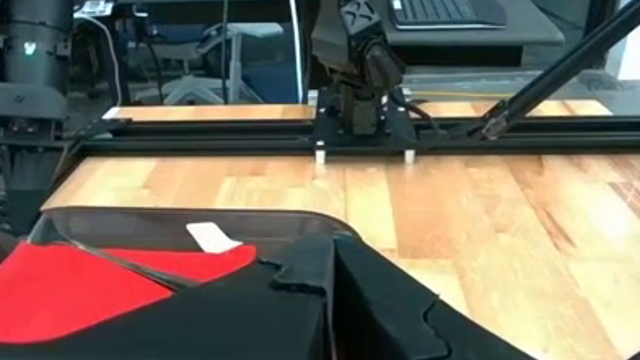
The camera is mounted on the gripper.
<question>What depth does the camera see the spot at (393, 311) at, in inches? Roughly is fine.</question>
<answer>3 in</answer>
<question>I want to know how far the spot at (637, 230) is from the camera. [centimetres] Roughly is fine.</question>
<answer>52 cm</answer>
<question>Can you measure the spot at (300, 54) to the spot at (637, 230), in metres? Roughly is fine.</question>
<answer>0.60 m</answer>
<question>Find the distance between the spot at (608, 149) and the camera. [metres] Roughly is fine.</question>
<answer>0.66 m</answer>
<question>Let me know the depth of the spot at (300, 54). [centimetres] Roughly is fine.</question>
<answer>94 cm</answer>
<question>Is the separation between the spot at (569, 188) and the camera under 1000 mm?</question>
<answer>yes</answer>
